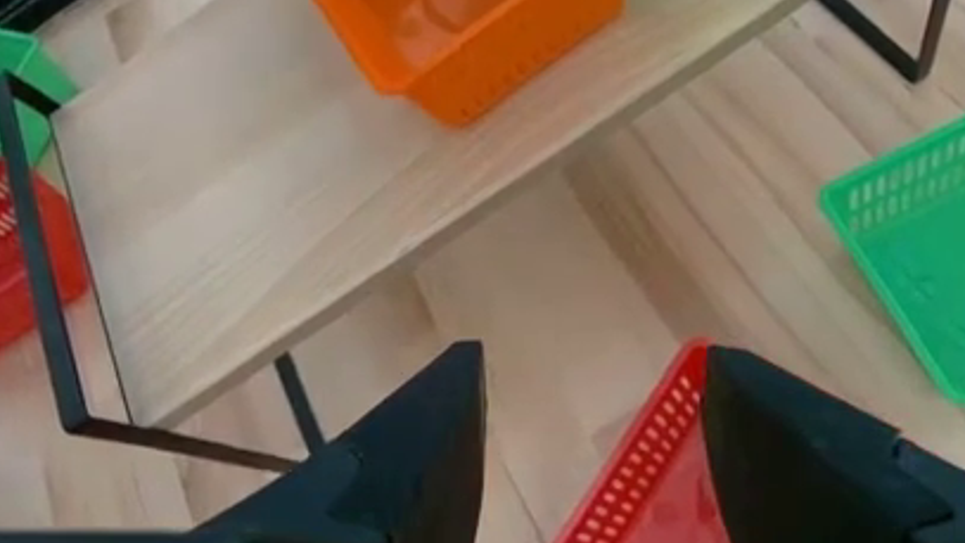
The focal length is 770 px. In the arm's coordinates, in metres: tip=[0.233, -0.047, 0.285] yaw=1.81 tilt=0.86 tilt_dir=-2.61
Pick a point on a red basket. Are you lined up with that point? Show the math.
Red basket: pixel (643, 520)
Going straight down, the gripper lands at: (748, 535)
Gap right in the image: about -0.049 m
Gap up in the image: about 0.009 m
Image right, in the arm's axes = (cos(yaw), sin(yaw)) = (cos(1.81), sin(1.81)) = (-0.237, 0.972)
Image up, in the arm's axes = (-sin(yaw), cos(yaw)) = (-0.972, -0.237)
Move = gap right * image right + gap up * image up = -0.049 * (-0.237, 0.972) + 0.009 * (-0.972, -0.237) = (0.003, -0.050) m
Goal = tip + move = (0.233, -0.047) + (0.003, -0.050) = (0.236, -0.097) m
Distance to move = sqrt(0.003^2 + (-0.050)^2) = 0.050 m
Lined up (within 0.02 m)? 0.050 >= 0.02, so no
